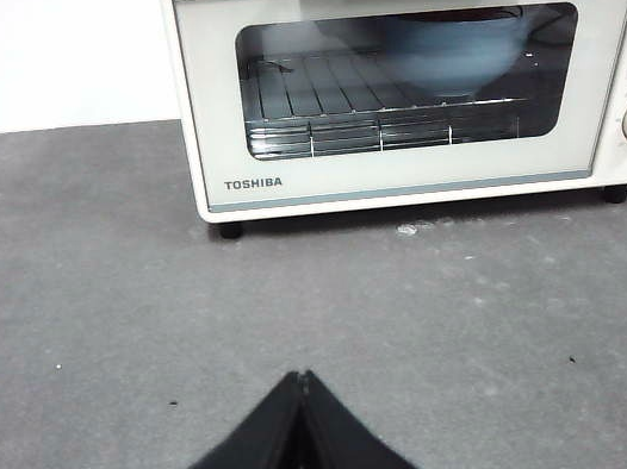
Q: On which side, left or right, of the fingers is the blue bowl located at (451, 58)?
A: right
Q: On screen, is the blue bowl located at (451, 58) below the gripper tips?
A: no
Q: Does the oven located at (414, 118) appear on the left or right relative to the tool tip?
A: right
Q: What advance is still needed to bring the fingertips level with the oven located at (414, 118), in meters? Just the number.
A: 0.289
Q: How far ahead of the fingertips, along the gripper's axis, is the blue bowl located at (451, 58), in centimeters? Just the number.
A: 28.1
